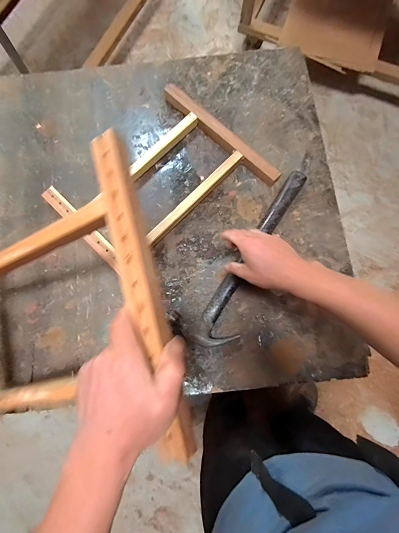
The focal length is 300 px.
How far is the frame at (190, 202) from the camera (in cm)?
63.3
